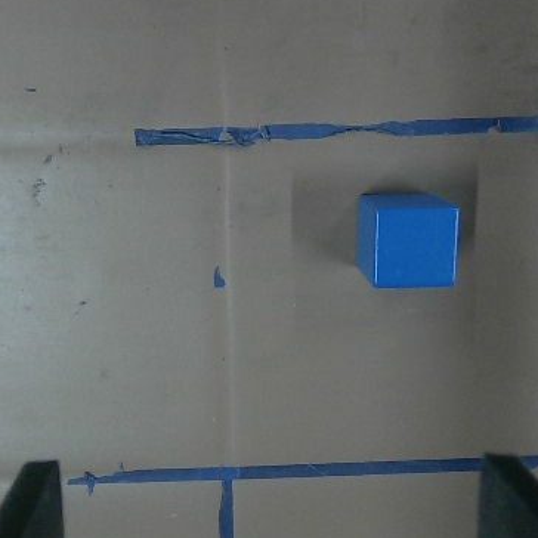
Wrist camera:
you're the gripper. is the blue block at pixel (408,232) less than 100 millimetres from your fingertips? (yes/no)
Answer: no
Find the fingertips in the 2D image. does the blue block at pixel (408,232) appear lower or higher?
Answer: higher
